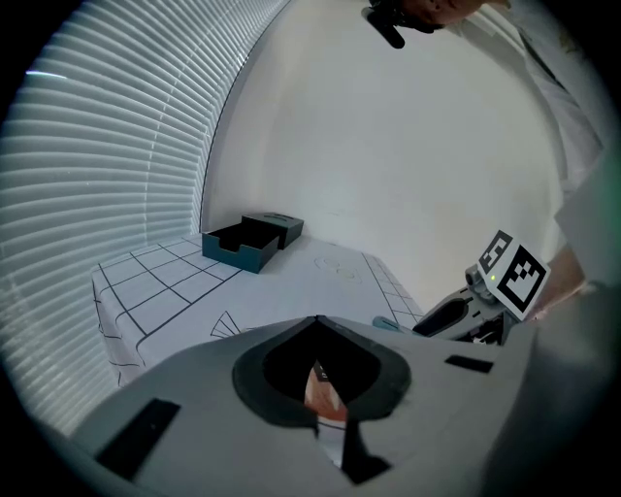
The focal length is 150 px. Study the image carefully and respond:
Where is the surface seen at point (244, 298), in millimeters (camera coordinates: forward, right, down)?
(189, -95, 72)

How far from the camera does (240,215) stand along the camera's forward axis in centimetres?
57.0

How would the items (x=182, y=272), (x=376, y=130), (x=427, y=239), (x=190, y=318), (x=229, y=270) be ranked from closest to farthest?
1. (x=190, y=318)
2. (x=182, y=272)
3. (x=229, y=270)
4. (x=376, y=130)
5. (x=427, y=239)

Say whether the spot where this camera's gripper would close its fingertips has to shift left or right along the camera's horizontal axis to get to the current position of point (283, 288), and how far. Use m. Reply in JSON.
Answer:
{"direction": "left", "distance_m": 0.055}

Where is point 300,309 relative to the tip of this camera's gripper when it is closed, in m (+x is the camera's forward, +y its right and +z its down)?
(0.091, -0.024, 0.036)

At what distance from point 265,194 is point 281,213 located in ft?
0.372

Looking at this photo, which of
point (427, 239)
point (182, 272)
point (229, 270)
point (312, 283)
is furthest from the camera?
point (427, 239)

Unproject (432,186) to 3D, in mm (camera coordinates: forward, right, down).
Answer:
(512, 533, -268)

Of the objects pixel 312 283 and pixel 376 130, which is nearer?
pixel 312 283

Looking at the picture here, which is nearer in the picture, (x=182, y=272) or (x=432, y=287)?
(x=182, y=272)

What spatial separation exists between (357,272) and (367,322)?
0.201 meters

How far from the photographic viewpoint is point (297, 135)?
1.755 feet

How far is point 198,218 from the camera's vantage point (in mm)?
359

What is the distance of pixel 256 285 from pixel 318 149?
581 mm

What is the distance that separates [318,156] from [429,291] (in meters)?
0.838

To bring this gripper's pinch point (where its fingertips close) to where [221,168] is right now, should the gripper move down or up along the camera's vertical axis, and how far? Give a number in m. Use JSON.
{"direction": "up", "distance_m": 0.309}

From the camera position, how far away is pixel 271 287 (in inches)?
9.13

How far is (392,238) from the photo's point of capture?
0.589m

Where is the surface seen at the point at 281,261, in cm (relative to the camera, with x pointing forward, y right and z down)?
(33.7, -7.0, 3.3)

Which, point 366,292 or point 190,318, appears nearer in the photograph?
point 190,318

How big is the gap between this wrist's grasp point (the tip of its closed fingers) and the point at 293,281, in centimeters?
16.5

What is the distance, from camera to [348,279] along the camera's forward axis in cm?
34.1

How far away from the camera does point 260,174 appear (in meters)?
0.590

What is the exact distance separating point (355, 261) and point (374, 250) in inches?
7.26

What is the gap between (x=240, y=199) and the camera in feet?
1.751

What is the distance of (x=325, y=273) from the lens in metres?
0.339

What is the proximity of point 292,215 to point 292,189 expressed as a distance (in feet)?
0.369
